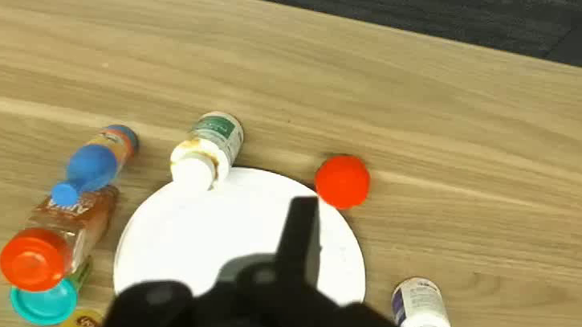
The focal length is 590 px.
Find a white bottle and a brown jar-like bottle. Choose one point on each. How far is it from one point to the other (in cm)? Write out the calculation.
White bottle: at (202, 156), depth ≈ 41.4 cm
Brown jar-like bottle: at (46, 251), depth ≈ 41.2 cm
Offset across the image ≈ 12.7 cm
Depth offset = 41.4 − 41.2 = 0.2 cm
Straight-line distance = √(offset across the image² + depth offset²) = √(12.7² + 0.2²) = 12.7 cm
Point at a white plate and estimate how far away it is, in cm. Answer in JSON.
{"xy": [192, 230], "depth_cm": 52.1}
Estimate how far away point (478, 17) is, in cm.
139.2
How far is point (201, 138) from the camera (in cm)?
42.6
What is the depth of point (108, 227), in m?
0.515
